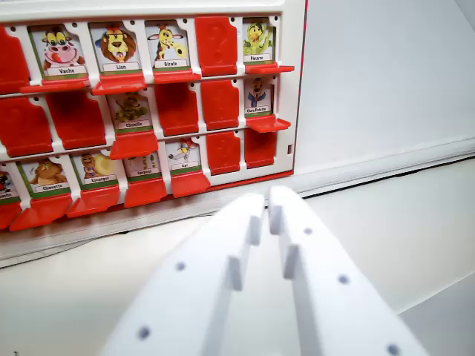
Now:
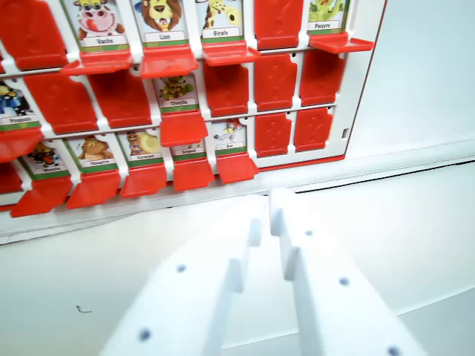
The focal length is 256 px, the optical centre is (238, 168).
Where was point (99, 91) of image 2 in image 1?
[56, 114]
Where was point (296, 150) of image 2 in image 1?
[247, 167]
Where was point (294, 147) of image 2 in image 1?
[245, 164]
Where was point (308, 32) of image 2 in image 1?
[245, 63]
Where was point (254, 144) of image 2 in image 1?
[208, 162]
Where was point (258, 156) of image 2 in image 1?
[212, 173]
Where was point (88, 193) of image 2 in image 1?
[36, 215]
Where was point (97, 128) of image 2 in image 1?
[52, 149]
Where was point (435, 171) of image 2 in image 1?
[378, 183]
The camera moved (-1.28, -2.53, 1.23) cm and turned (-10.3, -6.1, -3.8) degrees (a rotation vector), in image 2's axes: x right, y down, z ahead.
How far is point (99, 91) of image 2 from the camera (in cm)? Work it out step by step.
Match in image 1: (56, 114)
Lens distortion: small
Without the rotation = (56, 114) rotated by (10.3, 6.1, 3.8) degrees = (91, 58)
Parallax in y = 58 - 91 = -33 px
Pixels from centre = 58 - 168 = -110 px
Depth = (focal length * move down - pixels from centre * move ahead) / parallax = (256 * (-2.53) - (-110) * 1.23) / (-33) = (-647.68 - (-135.3)) / (-33) = -512.38 / (-33) = 15.5 cm
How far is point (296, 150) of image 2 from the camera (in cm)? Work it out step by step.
Match in image 1: (247, 167)
Lens distortion: small
Without the rotation = (247, 167) rotated by (10.3, 6.1, 3.8) degrees = (277, 122)
Parallax in y = 122 - 150 = -28 px
Pixels from centre = 122 - 168 = -46 px
Depth = (focal length * move down - pixels from centre * move ahead) / parallax = (256 * (-2.53) - (-46) * 1.23) / (-28) = (-647.68 - (-56.58)) / (-28) = -591.1 / (-28) = 21.1 cm
